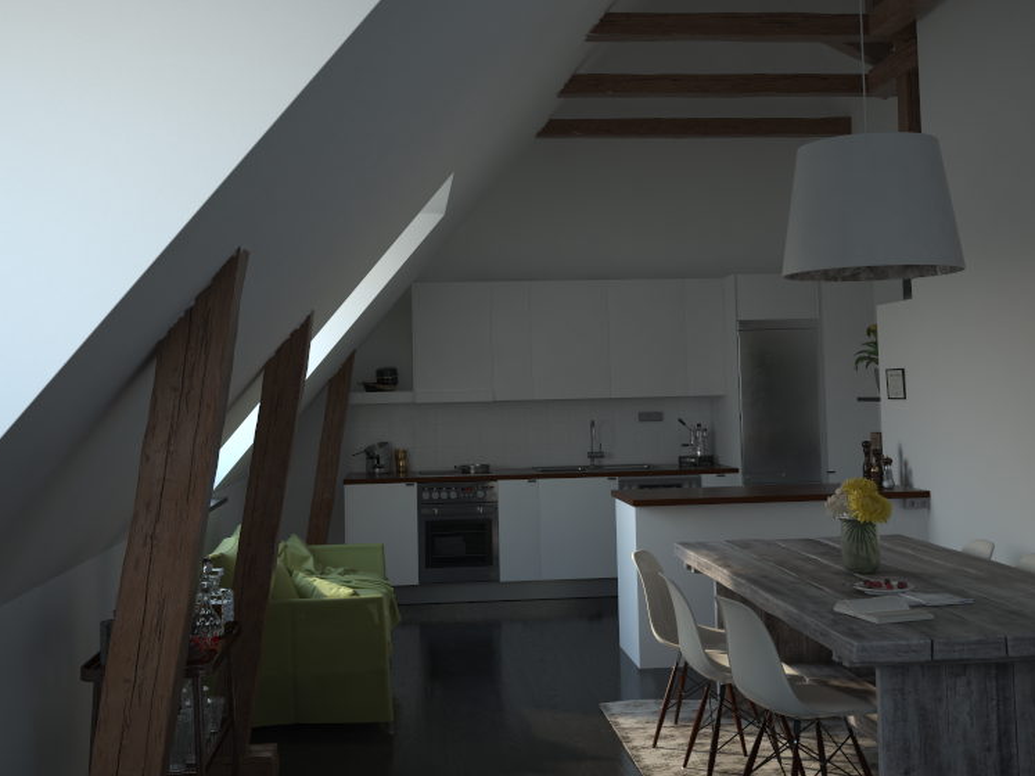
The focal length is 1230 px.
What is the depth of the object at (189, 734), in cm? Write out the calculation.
Opposite edges: (191, 705), (191, 769)
Actual span ~ 19.6 cm
Span in the image = 769 - 705 = 64 px
Depth = focal length * actual span / span in the image = 1230 * 19.6 / 64 = 376.7 cm
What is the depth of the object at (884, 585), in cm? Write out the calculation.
Opposite edges: (857, 586), (910, 585)
Actual span ~ 18.5 cm
Span in the image = sqrt((910 - 857)**2 + (586 - 585)**2) = 53 px
Depth = focal length * actual span / span in the image = 1230 * 18.5 / 53 = 429.3 cm
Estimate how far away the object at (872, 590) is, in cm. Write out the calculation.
Opposite edges: (848, 587), (903, 591)
Actual span ~ 19.3 cm
Span in the image = sqrt((903 - 848)**2 + (591 - 587)**2) = 55 px
Depth = focal length * actual span / span in the image = 1230 * 19.3 / 55 = 431.6 cm
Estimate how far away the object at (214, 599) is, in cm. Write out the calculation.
Opposite edges: (221, 569), (223, 632)
Actual span ~ 22.4 cm
Span in the image = sqrt((223 - 221)**2 + (632 - 569)**2) = 63 px
Depth = focal length * actual span / span in the image = 1230 * 22.4 / 63 = 437.3 cm
